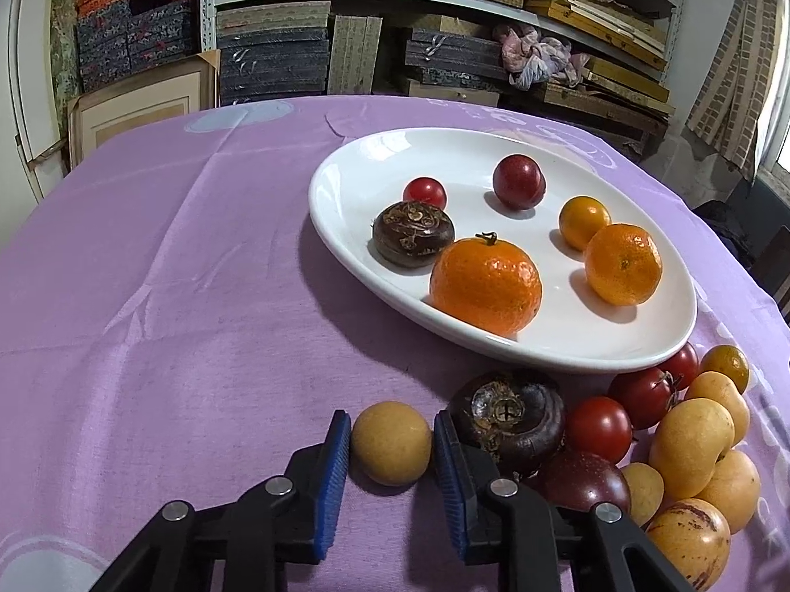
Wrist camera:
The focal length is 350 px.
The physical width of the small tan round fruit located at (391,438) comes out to 26 mm.
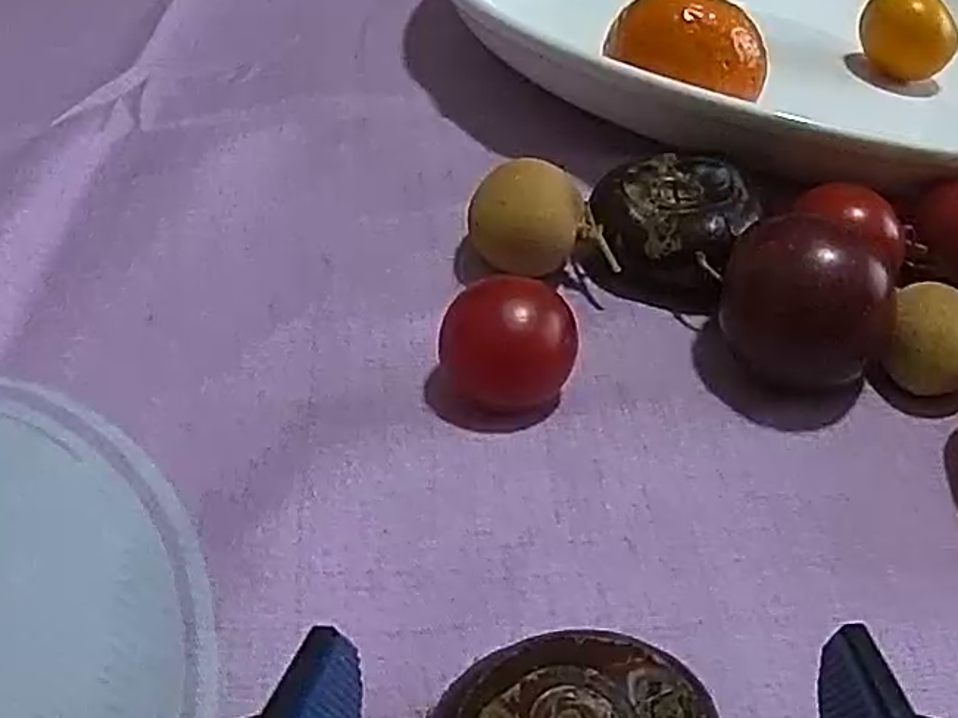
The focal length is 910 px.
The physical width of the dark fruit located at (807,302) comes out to 37 mm.
